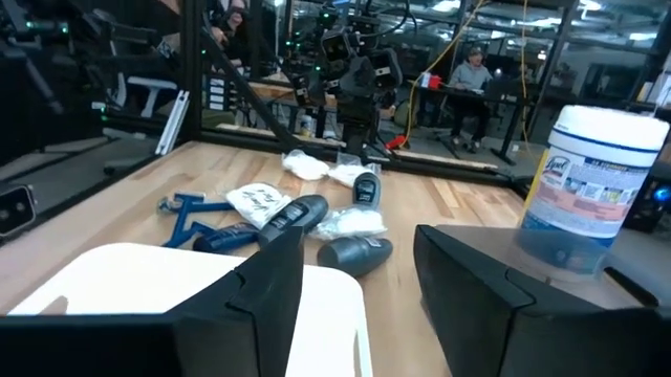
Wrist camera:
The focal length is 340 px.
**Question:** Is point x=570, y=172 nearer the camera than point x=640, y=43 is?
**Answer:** yes

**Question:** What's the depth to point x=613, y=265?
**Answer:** Its depth is about 17.8in.

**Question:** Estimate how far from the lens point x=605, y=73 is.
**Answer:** Approximately 148.7in.

